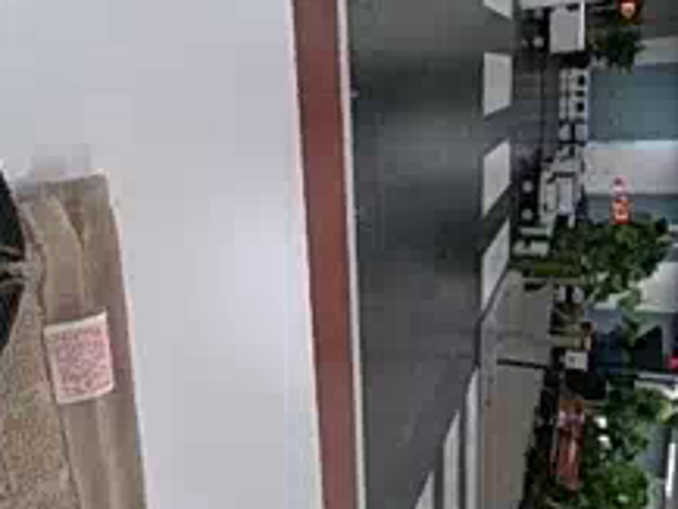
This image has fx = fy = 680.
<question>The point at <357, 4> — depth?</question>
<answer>3.08 metres</answer>
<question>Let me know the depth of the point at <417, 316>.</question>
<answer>4.36 metres</answer>
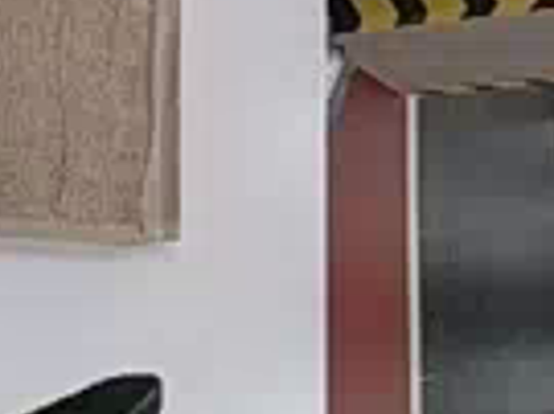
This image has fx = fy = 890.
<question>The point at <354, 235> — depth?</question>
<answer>2.83 metres</answer>
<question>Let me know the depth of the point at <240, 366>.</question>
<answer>0.56 metres</answer>
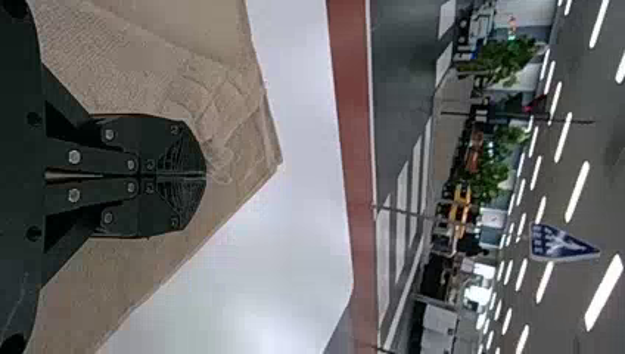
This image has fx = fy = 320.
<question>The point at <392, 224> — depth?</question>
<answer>4.76 metres</answer>
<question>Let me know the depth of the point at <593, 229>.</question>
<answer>4.79 metres</answer>
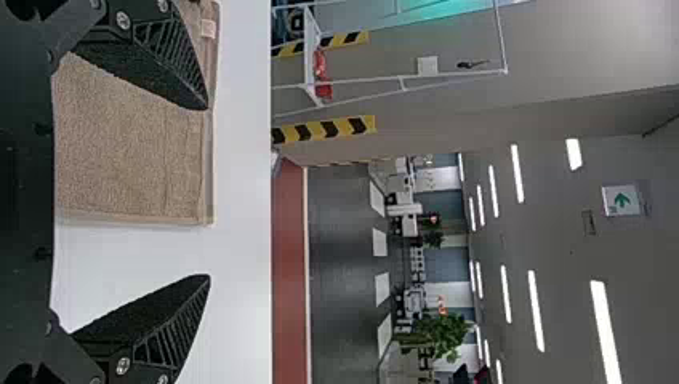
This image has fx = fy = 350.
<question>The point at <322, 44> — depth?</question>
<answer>2.42 metres</answer>
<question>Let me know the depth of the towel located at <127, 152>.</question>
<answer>0.34 metres</answer>
